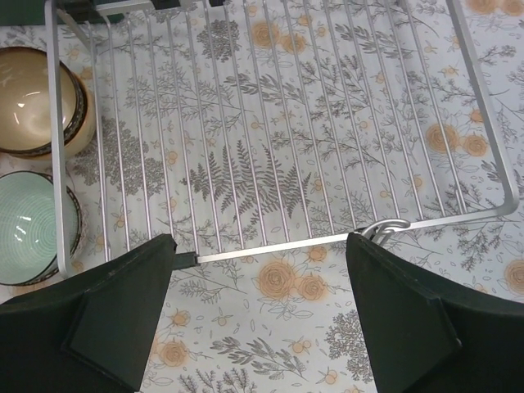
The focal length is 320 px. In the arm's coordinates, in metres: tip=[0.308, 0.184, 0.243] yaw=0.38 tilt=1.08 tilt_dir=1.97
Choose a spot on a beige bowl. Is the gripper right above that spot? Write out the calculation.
Beige bowl: pixel (24, 86)
Where the gripper would land: (268, 254)
Gap right in the picture ≈ -0.272 m
Gap up in the picture ≈ 0.184 m
Picture right, in the arm's axes = (cos(yaw), sin(yaw)) = (cos(0.38), sin(0.38)) = (0.929, 0.371)
Picture up, in the arm's axes = (-sin(yaw), cos(yaw)) = (-0.371, 0.929)
Move = gap right × picture right + gap up × picture up = -0.272 × (0.929, 0.371) + 0.184 × (-0.371, 0.929) = (-0.321, 0.070) m
New position = tip + move = (0.308, 0.184) + (-0.321, 0.070) = (-0.013, 0.254) m
Length of the move = √((-0.321)² + 0.070²) = 0.329 m
Lined up (within 0.02 m)? 0.329 ≥ 0.02, so no
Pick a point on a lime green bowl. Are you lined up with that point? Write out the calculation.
Lime green bowl: pixel (28, 225)
Where the gripper would land: (268, 254)
Gap right in the picture ≈ -0.264 m
Gap up in the picture ≈ 0.031 m
Picture right, in the arm's axes = (cos(yaw), sin(yaw)) = (cos(0.38), sin(0.38)) = (0.929, 0.371)
Picture up, in the arm's axes = (-sin(yaw), cos(yaw)) = (-0.371, 0.929)
Move = gap right × picture right + gap up × picture up = -0.264 × (0.929, 0.371) + 0.031 × (-0.371, 0.929) = (-0.257, -0.069) m
New position = tip + move = (0.308, 0.184) + (-0.257, -0.069) = (0.051, 0.115) m
Length of the move = √((-0.257)² + (-0.069)²) = 0.266 m
Lined up (within 0.02 m)? 0.266 ≥ 0.02, so no
